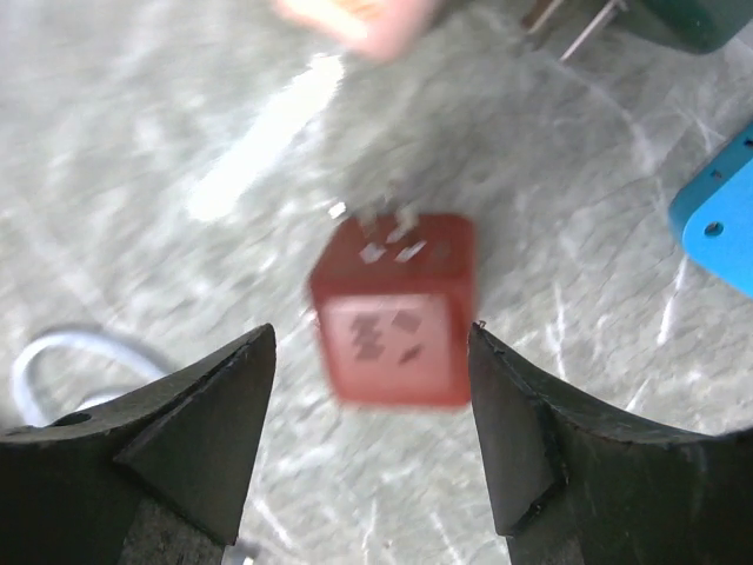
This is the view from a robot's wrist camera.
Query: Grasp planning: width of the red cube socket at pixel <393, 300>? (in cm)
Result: In reality, the red cube socket at pixel <393, 300> is 5.2 centimeters wide.
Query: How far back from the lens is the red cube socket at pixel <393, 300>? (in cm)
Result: The camera sees the red cube socket at pixel <393, 300> at a depth of 14.8 centimeters.
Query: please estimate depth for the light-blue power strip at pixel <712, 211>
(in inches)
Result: The z-distance from the camera to the light-blue power strip at pixel <712, 211> is 6.1 inches.
